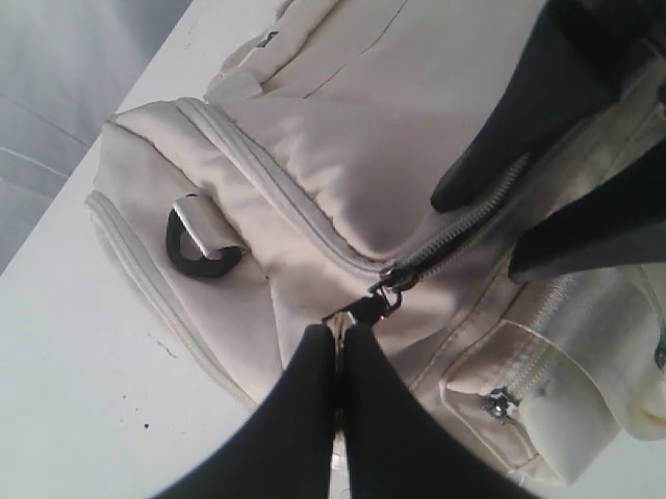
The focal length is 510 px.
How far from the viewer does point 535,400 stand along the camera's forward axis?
0.182 meters

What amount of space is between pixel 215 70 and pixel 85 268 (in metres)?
0.242

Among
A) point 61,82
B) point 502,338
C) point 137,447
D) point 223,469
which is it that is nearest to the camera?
point 223,469

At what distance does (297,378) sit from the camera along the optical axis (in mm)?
90

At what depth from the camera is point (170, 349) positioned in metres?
0.446

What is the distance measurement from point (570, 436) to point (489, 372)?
0.177 feet

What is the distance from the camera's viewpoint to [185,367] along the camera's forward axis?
0.434 metres

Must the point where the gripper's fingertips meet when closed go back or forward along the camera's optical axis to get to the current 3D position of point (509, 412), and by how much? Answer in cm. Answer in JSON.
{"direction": "forward", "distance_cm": 6.4}

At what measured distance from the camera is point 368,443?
7.2 centimetres

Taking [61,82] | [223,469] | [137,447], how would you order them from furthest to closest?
[61,82]
[137,447]
[223,469]

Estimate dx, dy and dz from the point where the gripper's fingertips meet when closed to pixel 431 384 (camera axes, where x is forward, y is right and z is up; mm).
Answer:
(61, 33, -24)

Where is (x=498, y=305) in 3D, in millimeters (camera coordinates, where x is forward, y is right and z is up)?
(180, 59, -28)

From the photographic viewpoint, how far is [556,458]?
0.647 feet

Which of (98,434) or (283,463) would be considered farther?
(98,434)

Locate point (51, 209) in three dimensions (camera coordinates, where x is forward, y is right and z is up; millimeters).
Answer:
(583, -315, 19)

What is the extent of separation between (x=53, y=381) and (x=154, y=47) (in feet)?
1.330

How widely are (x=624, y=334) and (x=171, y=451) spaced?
351 mm

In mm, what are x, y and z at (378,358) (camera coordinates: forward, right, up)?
(98, 9, -25)

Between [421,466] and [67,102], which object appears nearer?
[421,466]

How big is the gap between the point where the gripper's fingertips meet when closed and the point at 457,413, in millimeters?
85

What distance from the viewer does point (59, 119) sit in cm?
61.9

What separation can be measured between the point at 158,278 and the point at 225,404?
0.205 metres

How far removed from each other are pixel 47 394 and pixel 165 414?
0.142m

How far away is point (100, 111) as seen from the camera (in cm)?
64.7

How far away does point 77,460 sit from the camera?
1.457ft

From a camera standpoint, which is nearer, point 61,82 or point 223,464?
point 223,464

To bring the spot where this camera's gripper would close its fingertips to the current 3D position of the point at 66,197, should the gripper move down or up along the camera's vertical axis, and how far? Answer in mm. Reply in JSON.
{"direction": "up", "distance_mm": 64}
